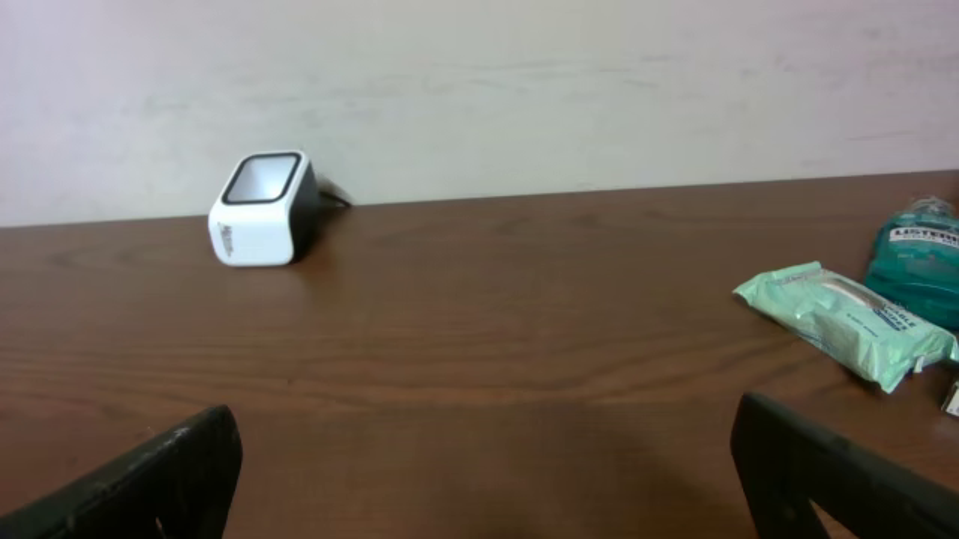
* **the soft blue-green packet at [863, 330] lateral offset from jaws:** right: 0.246 m
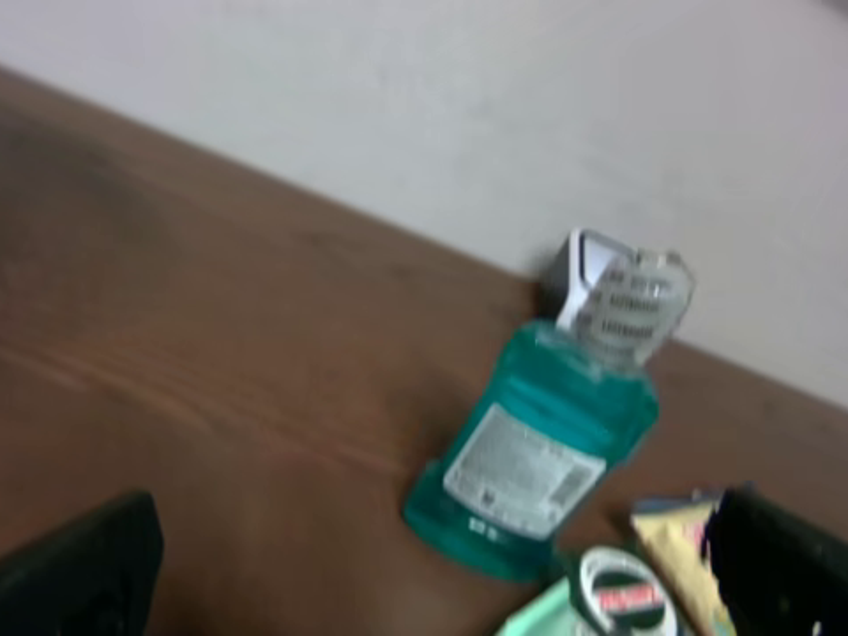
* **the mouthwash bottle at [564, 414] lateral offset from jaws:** right: 0.058 m
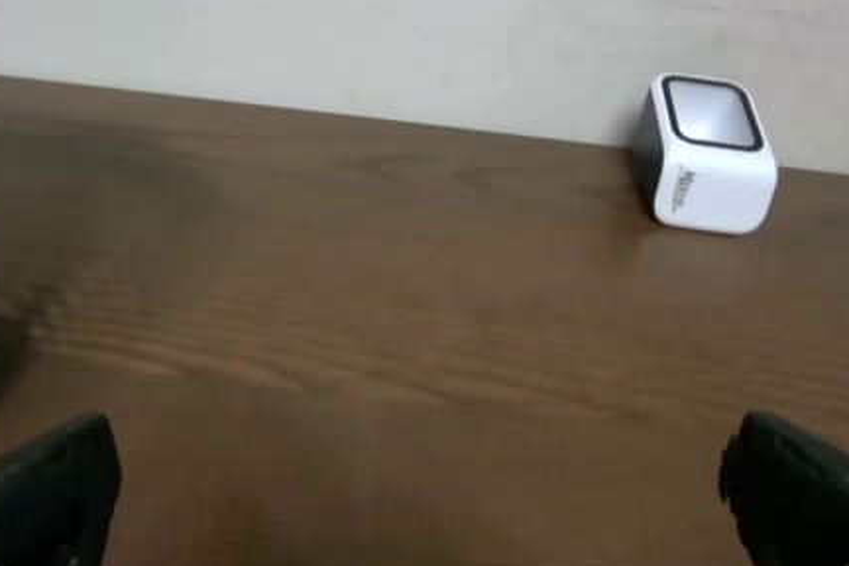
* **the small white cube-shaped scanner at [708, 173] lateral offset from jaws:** right: 0.217 m
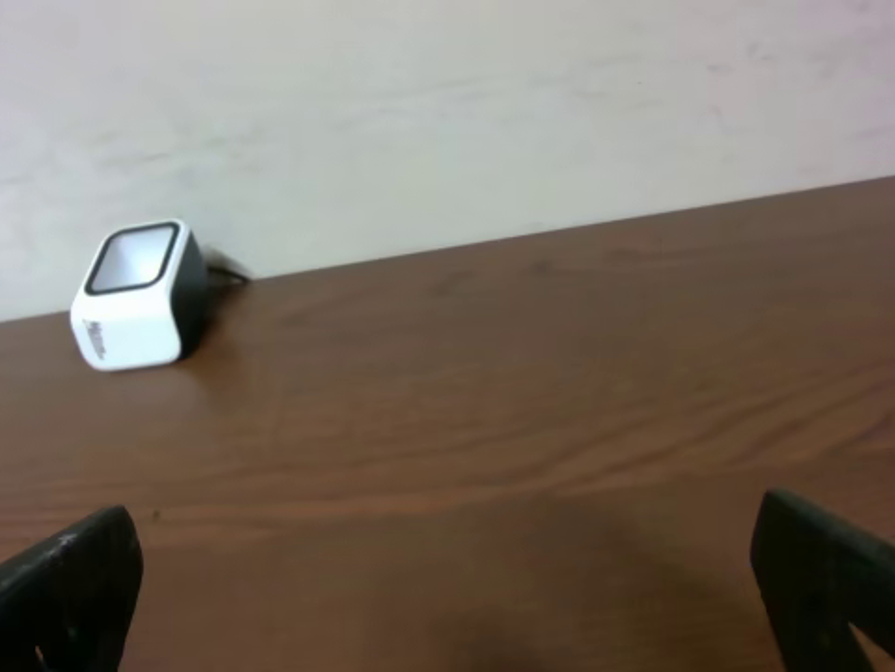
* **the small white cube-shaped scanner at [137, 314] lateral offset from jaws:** left: 0.235 m
